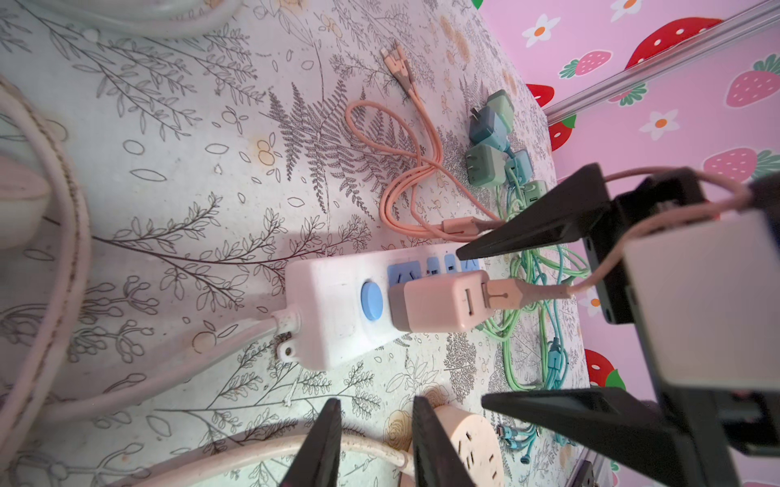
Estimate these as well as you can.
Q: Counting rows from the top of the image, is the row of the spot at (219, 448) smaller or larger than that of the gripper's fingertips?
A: Larger
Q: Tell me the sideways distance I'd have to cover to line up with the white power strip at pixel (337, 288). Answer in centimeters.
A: Left: 1.9cm
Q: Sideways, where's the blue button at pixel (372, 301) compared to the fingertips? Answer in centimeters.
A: Left: 0.2cm
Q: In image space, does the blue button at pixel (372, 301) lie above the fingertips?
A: Yes
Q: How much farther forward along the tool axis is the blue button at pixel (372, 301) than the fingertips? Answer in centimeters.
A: 6.1cm
